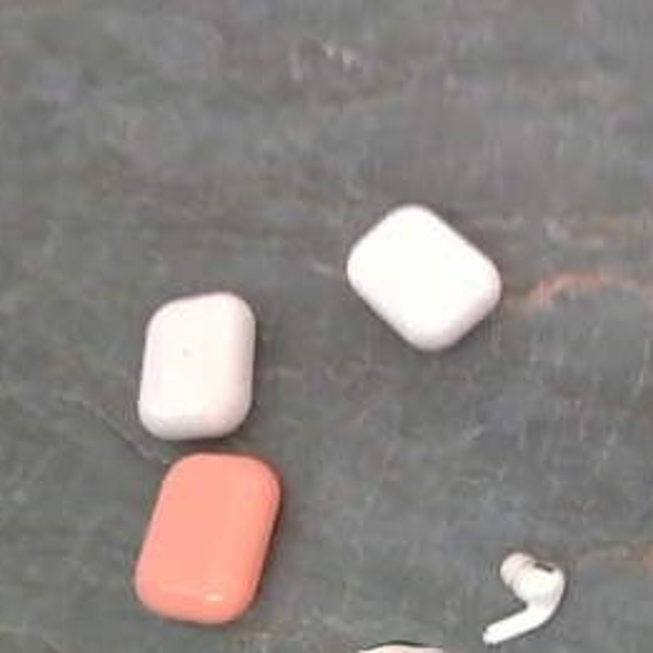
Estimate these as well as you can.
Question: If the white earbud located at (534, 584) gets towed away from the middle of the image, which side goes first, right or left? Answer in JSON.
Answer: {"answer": "right"}

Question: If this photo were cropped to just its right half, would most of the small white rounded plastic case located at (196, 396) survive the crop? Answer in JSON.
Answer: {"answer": "no"}

